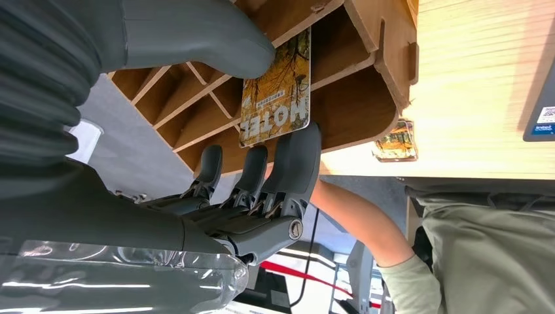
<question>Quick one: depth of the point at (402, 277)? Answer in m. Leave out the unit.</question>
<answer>0.564</answer>
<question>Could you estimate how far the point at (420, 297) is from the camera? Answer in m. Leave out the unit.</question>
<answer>0.558</answer>
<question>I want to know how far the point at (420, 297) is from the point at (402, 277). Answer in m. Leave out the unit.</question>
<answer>0.050</answer>
